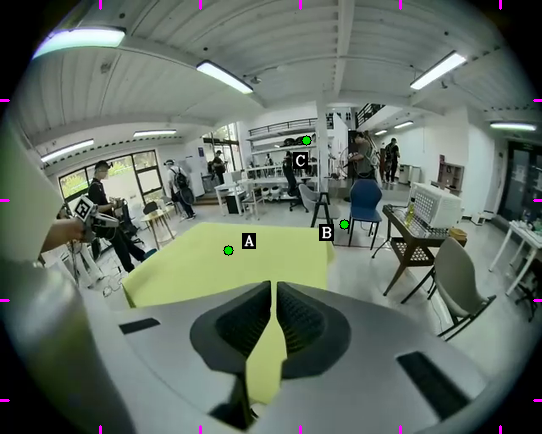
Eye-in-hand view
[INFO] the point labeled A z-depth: 0.59m
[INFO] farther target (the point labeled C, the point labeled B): The point labeled C
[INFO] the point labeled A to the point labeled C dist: 3.70m
